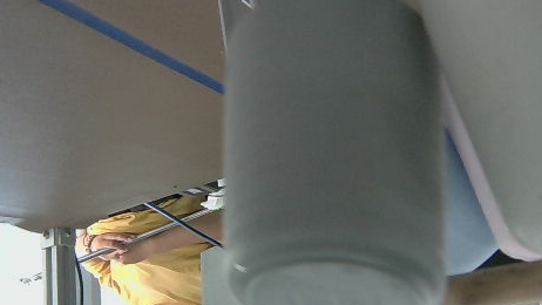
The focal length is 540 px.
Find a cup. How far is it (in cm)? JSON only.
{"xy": [336, 223], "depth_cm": 12.7}
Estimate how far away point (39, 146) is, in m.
0.446
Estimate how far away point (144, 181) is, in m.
0.580
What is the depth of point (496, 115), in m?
0.117
